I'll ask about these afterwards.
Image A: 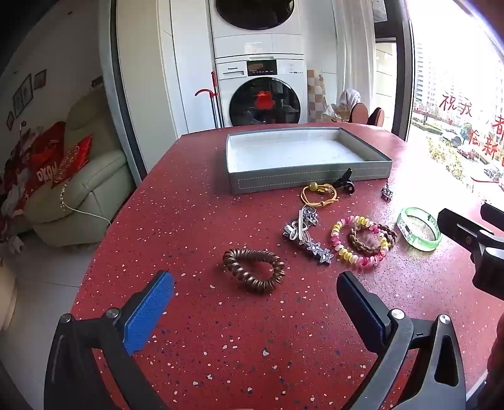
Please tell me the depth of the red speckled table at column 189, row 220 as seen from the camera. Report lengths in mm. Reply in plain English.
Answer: Roughly 252 mm from the viewpoint.
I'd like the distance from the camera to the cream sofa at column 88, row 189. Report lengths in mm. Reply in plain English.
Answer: Depth: 678 mm.
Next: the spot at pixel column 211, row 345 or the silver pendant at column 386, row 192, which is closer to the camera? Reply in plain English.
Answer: The spot at pixel column 211, row 345 is nearer.
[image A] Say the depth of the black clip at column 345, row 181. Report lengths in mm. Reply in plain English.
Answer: The black clip at column 345, row 181 sits about 262 mm away.
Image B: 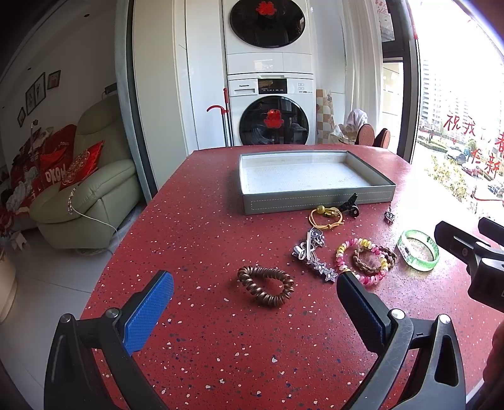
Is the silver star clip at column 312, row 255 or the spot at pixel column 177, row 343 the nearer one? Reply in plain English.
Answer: The spot at pixel column 177, row 343, I think.
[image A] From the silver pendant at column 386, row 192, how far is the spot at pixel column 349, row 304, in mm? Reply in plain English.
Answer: I get 244 mm.
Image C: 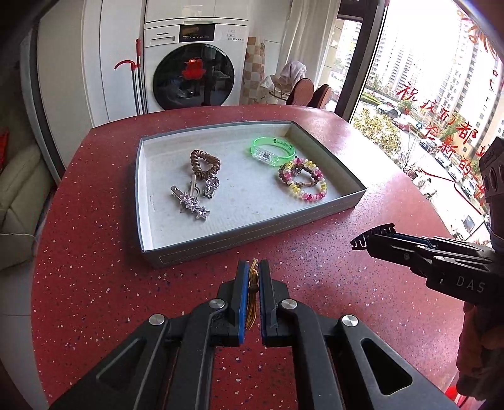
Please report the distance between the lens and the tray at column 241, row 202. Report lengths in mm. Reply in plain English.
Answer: The depth is 238 mm.
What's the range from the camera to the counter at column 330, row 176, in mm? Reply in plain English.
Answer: Somewhere near 300 mm.
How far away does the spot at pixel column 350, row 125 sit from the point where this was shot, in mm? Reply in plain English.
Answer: 512 mm, roughly.
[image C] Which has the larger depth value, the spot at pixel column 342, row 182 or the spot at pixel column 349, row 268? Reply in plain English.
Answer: My answer is the spot at pixel column 342, row 182.
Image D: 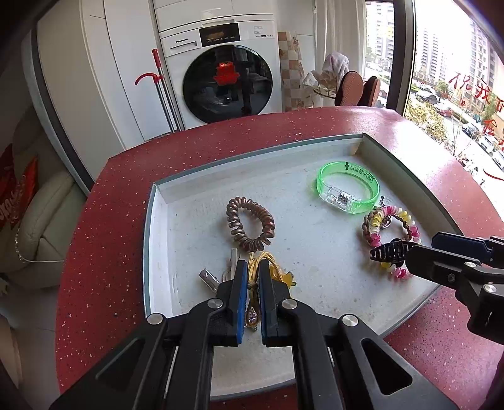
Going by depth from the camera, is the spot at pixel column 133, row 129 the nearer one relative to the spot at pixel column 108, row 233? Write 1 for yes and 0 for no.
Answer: 0
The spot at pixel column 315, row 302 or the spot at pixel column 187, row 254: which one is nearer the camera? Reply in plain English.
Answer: The spot at pixel column 315, row 302, by the look of it.
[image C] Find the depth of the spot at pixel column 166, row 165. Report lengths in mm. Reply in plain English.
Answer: 268 mm from the camera.
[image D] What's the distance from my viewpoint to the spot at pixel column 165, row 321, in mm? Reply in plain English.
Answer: Estimated at 65 mm.
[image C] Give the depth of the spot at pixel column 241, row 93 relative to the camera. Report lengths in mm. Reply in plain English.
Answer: About 1149 mm from the camera.
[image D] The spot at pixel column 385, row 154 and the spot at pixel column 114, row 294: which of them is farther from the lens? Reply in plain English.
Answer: The spot at pixel column 385, row 154 is further away.
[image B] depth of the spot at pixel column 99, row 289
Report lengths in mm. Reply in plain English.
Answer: The depth is 188 mm.
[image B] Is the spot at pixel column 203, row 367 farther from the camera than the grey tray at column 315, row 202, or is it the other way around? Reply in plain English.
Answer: The more distant is the grey tray at column 315, row 202.
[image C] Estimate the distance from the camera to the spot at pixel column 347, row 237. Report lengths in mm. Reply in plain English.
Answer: The camera is 232 mm from the spot at pixel column 347, row 237.
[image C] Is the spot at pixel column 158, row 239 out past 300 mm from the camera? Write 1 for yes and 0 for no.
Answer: 0
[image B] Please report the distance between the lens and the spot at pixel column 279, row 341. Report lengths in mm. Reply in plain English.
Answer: The spot at pixel column 279, row 341 sits about 144 mm away.
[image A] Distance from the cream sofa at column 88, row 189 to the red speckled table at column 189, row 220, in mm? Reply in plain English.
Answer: My estimate is 838 mm.
